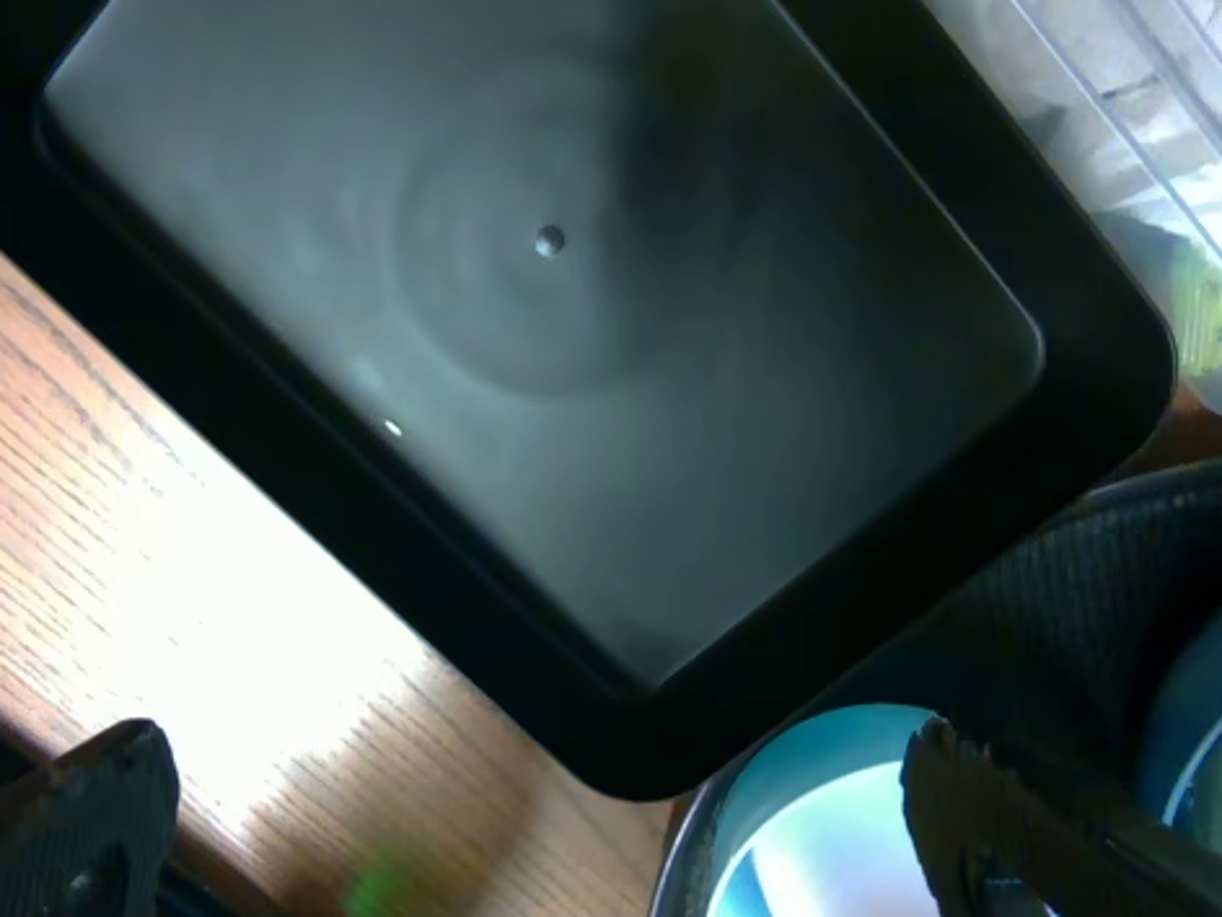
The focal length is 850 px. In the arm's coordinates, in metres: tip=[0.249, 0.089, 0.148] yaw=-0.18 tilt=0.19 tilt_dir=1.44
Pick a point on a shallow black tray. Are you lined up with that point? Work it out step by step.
Shallow black tray: at (658, 485)
Where the gripper would land: (546, 433)
Offset right in the picture ≈ 0.033 m
Offset up in the picture ≈ -0.015 m
Picture right, in the arm's axes = (cos(yaw), sin(yaw)) = (cos(-0.18), sin(-0.18)) = (0.984, -0.179)
Picture up, in the arm's axes = (-sin(yaw), cos(yaw)) = (0.179, 0.984)
Move = offset right * picture right + offset up * picture up = 0.033 * (0.984, -0.179) + (-0.015) * (0.179, 0.984) = (0.030, -0.021) m
New position = tip + move = (0.249, 0.089) + (0.030, -0.021) = (0.279, 0.068) m
Length of the move = sqrt(0.030^2 + (-0.021)^2) = 0.037 m
Lined up (within 0.02 m)? 0.037 >= 0.02, so no
